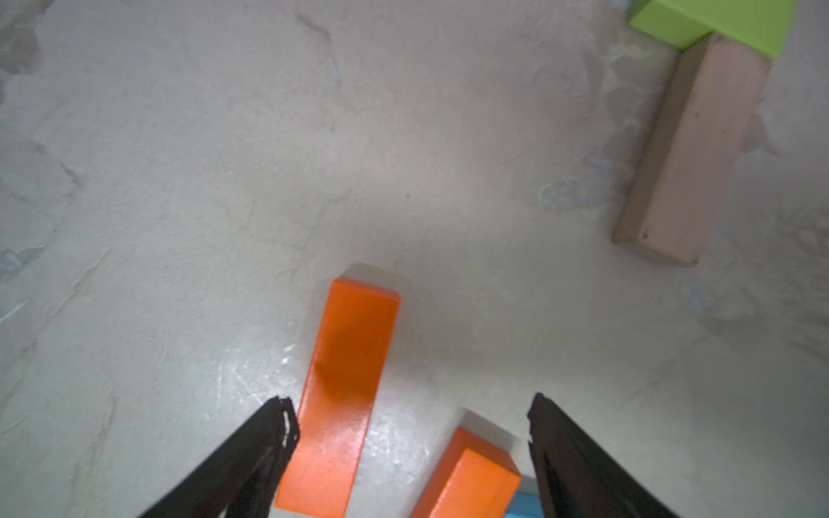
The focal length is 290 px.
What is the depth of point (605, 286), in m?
0.136
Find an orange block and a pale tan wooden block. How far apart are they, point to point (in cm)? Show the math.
Orange block: at (361, 308), depth: about 11.6 cm
Pale tan wooden block: at (666, 223), depth: about 12.2 cm
Difference across the image: about 13.2 cm
Depth difference = 12.2 - 11.6 = 0.6 cm
Straight-line distance = sqrt(difference across the image^2 + depth difference^2) = sqrt(13.2^2 + 0.6^2) = 13.2 cm
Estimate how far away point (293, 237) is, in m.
0.128
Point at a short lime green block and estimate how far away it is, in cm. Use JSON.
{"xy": [692, 22], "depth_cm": 12.3}
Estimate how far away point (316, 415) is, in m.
0.117
